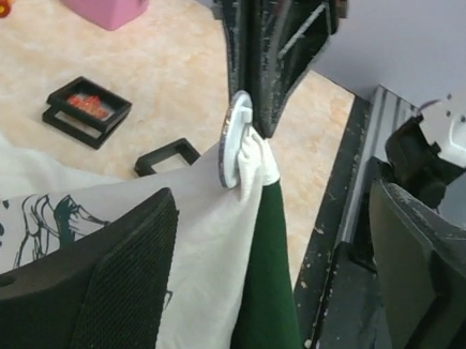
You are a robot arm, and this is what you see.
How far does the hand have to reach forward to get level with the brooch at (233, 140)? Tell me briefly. 0.042 m in the pointing direction.
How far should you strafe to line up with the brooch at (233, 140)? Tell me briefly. 0.019 m left or so.
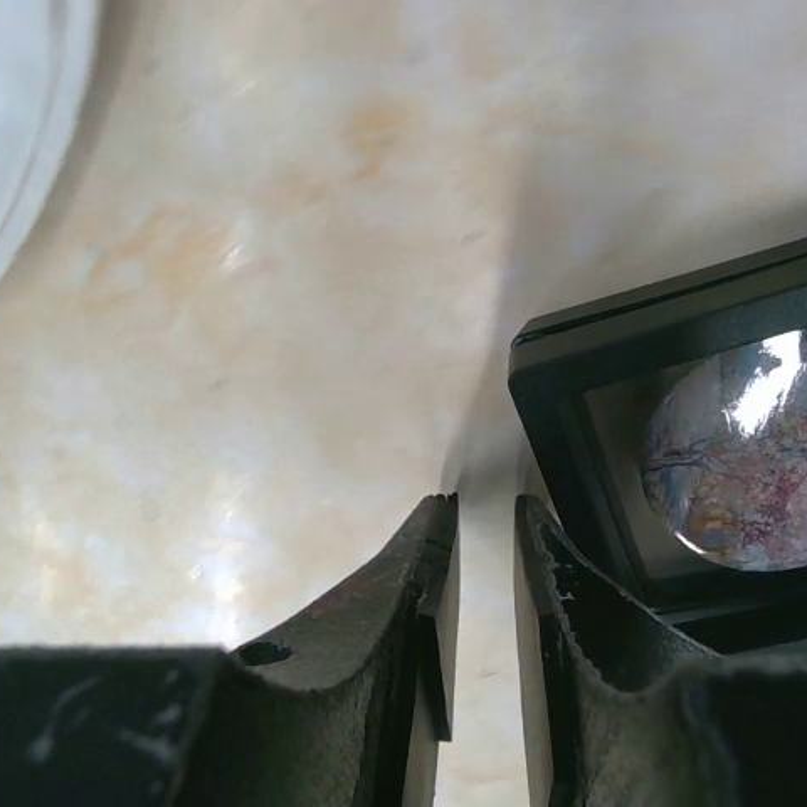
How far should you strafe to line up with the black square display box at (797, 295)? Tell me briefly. 0.047 m right or so.
